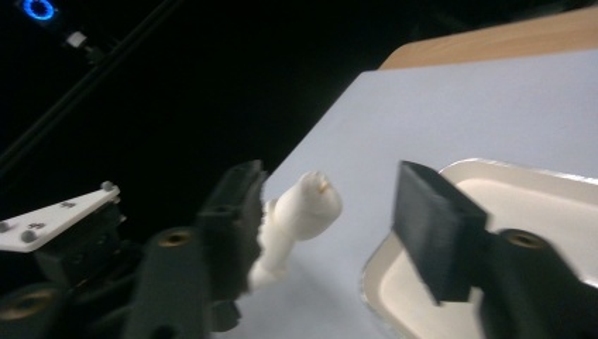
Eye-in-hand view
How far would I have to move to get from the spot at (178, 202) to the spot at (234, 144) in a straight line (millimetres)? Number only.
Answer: 279
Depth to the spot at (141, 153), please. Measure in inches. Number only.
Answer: 38.7
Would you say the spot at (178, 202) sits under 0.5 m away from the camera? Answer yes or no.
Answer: no
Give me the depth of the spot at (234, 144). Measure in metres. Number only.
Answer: 1.089
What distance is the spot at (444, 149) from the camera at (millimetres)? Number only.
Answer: 310
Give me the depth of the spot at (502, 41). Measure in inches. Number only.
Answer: 15.4
